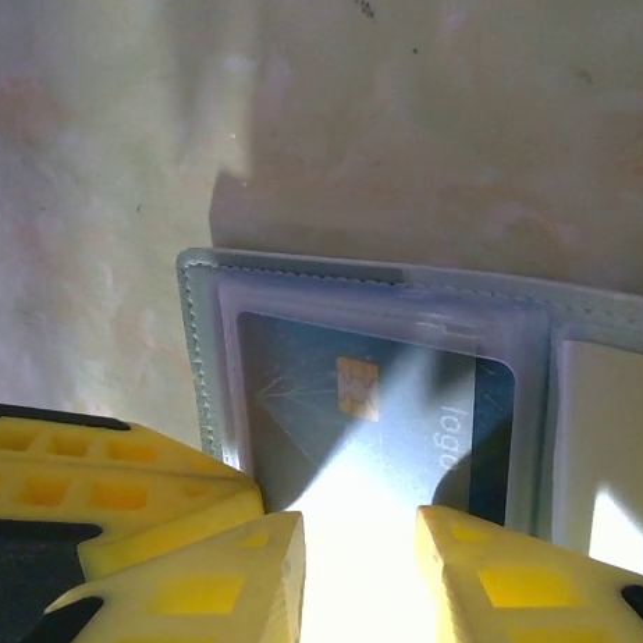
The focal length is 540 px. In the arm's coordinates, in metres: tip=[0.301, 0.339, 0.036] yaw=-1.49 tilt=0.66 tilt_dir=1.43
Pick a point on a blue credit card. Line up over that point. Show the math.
Blue credit card: at (382, 405)
Going straight down, the gripper lands at: (383, 513)
Offset right in the image ≈ 0.001 m
Offset up in the image ≈ 0.022 m
Image right, in the arm's axes = (cos(yaw), sin(yaw)) = (cos(-1.49), sin(-1.49)) = (0.081, -0.997)
Image up, in the arm's axes = (-sin(yaw), cos(yaw)) = (0.997, 0.081)
Move = offset right × image right + offset up × image up = 0.001 × (0.081, -0.997) + 0.022 × (0.997, 0.081) = (0.022, 0.001) m
Goal = tip + move = (0.301, 0.339) + (0.022, 0.001) = (0.323, 0.340) m
Length of the move = √(0.022² + 0.001²) = 0.022 m
Already lined up (within 0.02 m)? 0.022 ≥ 0.02, so no
